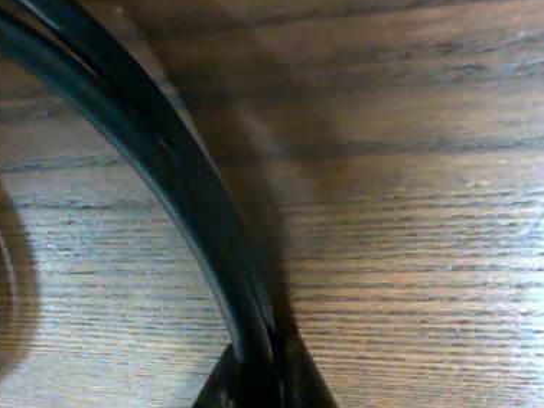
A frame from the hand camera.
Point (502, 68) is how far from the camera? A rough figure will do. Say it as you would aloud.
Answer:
seven centimetres
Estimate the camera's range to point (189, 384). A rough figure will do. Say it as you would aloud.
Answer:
eleven centimetres
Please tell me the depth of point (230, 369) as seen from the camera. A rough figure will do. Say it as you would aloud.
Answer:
eight centimetres
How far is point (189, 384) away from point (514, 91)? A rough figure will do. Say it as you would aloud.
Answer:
nine centimetres
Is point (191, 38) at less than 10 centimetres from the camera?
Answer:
yes
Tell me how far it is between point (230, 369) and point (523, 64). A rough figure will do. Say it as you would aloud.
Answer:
seven centimetres
